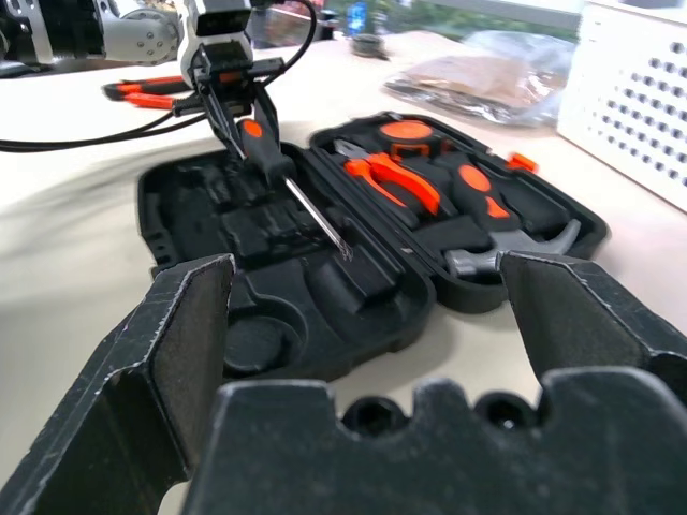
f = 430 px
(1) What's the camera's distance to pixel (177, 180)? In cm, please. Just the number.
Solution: 35.3
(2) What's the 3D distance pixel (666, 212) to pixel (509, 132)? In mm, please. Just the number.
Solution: 184
